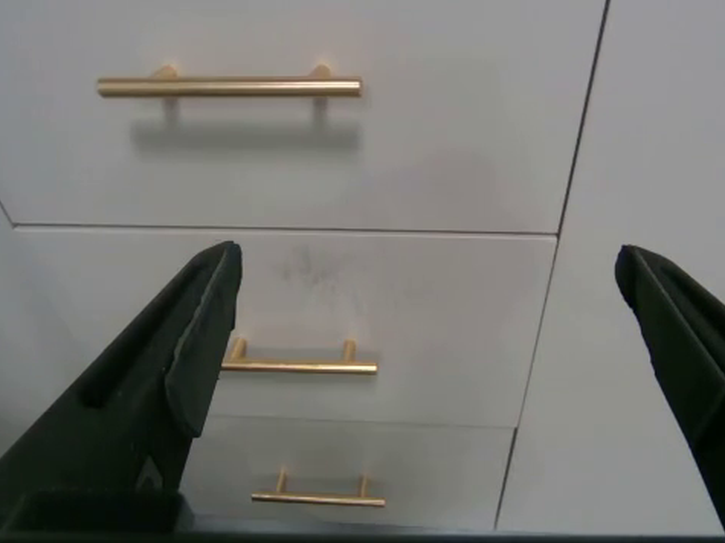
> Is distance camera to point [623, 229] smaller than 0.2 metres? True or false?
False.
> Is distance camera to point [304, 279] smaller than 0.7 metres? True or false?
True.
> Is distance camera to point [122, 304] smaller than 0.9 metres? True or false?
True.
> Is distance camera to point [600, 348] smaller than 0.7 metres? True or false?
True.
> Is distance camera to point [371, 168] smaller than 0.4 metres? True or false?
True.
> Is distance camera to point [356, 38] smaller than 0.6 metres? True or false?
True.
